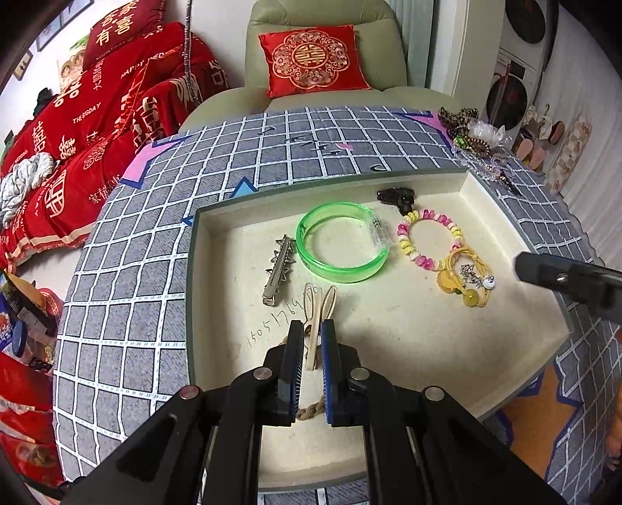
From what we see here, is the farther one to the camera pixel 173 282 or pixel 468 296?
pixel 173 282

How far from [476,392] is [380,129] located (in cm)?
37.4

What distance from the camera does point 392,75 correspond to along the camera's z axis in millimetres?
817

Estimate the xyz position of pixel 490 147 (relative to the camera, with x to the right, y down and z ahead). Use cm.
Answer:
(30.8, -20.8, 29.7)

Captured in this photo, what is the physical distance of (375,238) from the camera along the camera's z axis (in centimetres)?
19.0

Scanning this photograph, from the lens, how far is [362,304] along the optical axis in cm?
16.9

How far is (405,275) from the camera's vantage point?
181mm

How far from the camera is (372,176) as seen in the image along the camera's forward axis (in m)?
0.207

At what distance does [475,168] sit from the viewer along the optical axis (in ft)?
0.913

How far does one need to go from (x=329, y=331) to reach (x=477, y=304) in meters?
0.138

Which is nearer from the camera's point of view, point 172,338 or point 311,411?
point 311,411

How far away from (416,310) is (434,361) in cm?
4.1

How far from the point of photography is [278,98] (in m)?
0.750

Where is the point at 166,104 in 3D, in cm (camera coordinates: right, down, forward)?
(-50.1, -55.0, 56.1)

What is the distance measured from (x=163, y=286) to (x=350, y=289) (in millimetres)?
163

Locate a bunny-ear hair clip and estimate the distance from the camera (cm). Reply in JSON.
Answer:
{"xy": [319, 311], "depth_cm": 16.1}

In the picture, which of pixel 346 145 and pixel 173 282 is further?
pixel 346 145

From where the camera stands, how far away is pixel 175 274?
0.192 meters
